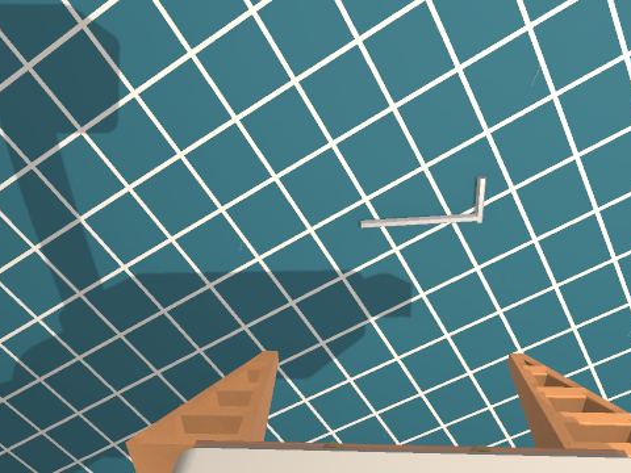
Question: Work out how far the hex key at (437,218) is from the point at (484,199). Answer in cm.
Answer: 3

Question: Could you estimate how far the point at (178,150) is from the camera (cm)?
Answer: 23

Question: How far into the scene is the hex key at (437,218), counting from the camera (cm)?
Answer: 23

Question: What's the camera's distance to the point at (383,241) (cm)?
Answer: 24

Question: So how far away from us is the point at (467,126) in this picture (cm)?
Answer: 21

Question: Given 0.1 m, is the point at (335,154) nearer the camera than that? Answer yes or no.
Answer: No

